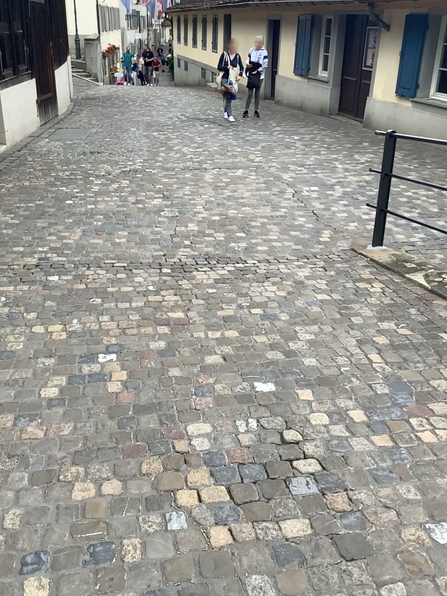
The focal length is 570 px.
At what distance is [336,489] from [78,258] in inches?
119

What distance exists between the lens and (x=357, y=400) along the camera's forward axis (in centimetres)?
267

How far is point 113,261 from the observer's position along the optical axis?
4456mm

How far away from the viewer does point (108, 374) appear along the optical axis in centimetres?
285

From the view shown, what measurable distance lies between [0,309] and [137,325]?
0.89 meters

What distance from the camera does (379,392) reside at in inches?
108

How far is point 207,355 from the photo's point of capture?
3.08 metres

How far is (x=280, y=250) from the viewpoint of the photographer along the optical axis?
489cm

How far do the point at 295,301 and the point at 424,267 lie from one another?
4.54ft

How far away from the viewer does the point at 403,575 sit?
173 cm

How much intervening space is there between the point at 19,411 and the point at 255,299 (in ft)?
5.89

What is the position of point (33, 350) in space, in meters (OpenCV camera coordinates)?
(-1.03, 0.28, 3.05)

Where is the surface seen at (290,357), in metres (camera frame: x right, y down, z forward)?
(0.36, 0.32, 3.06)

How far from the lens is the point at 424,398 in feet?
8.87

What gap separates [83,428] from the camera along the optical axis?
2.41 meters

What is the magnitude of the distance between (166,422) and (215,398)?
0.98ft

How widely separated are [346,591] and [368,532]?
25 cm

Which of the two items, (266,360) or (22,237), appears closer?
(266,360)

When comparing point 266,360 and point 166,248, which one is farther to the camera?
point 166,248

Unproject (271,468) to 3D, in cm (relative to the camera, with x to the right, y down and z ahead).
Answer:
(19, 65, 220)
